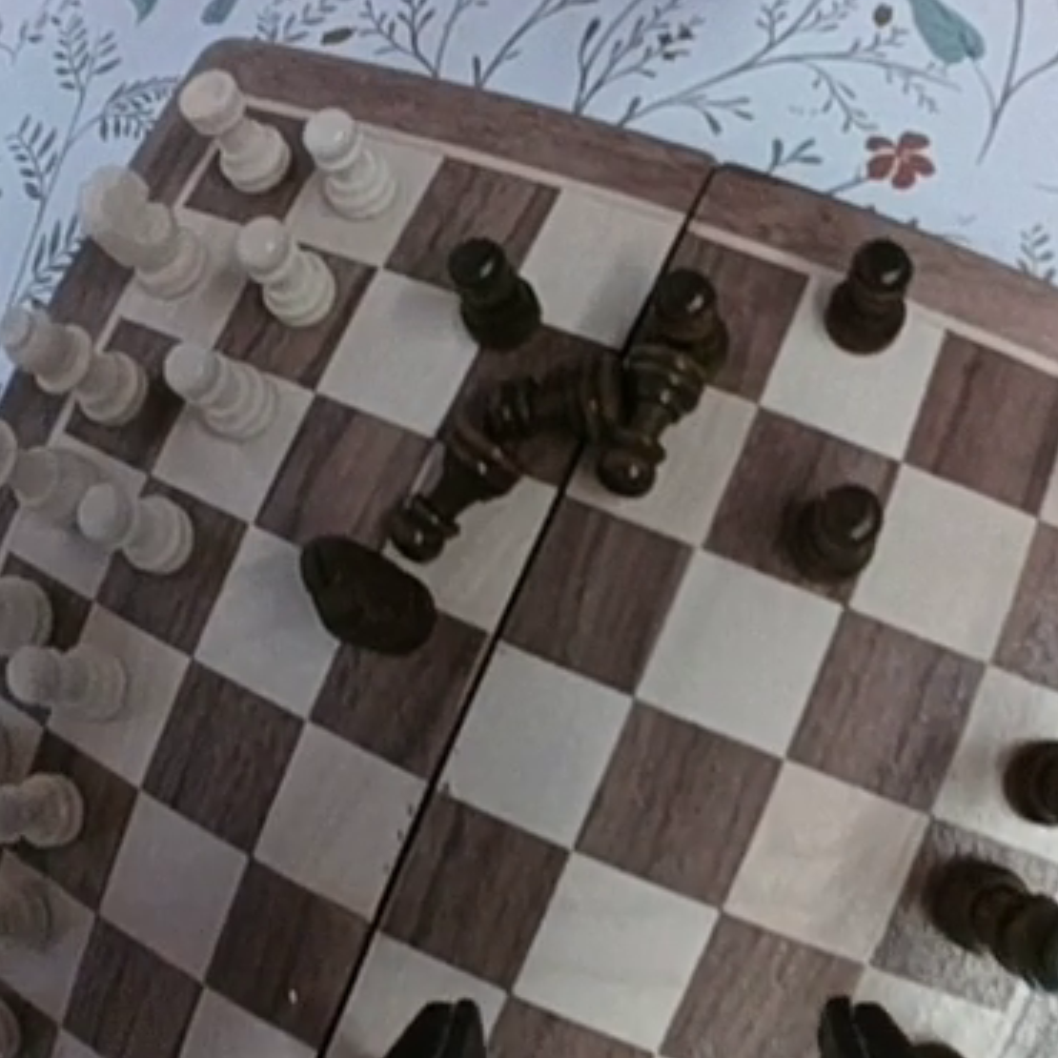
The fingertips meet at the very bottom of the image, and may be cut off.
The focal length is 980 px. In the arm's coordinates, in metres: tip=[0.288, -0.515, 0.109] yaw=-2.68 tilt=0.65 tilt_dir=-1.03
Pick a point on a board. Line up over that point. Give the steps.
Board: pixel (641, 816)
Going straight down, the gripper lands at: (677, 922)
Gap right in the image ≈ -0.007 m
Gap up in the image ≈ 0.020 m
Image right, in the arm's axes = (cos(yaw), sin(yaw)) = (cos(-2.68), sin(-2.68)) = (-0.895, -0.445)
Image up, in the arm's axes = (-sin(yaw), cos(yaw)) = (0.445, -0.895)
Move = gap right × image right + gap up × image up = -0.007 × (-0.895, -0.445) + 0.020 × (0.445, -0.895) = (0.015, -0.015) m
New position = tip + move = (0.288, -0.515) + (0.015, -0.015) = (0.303, -0.530) m
Distance to move = √(0.015² + (-0.015)²) = 0.021 m
Lined up to begin with (within 0.02 m)? 0.021 ≥ 0.02, so no
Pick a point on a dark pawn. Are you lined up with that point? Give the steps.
Dark pawn: pixel (501, 310)
Going straight down, the gripper lands at: (677, 922)
Gap right in the image ≈ -0.034 m
Gap up in the image ≈ 0.114 m
Image right, in the arm's axes = (cos(yaw), sin(yaw)) = (cos(-2.68), sin(-2.68)) = (-0.895, -0.445)
Image up, in the arm's axes = (-sin(yaw), cos(yaw)) = (0.445, -0.895)
Move = gap right × image right + gap up × image up = -0.034 × (-0.895, -0.445) + 0.114 × (0.445, -0.895) = (0.081, -0.087) m
New position = tip + move = (0.288, -0.515) + (0.081, -0.087) = (0.369, -0.602) m
Distance to move = √(0.081² + (-0.087)²) = 0.119 m
Lined up (within 0.02 m)? 0.119 ≥ 0.02, so no
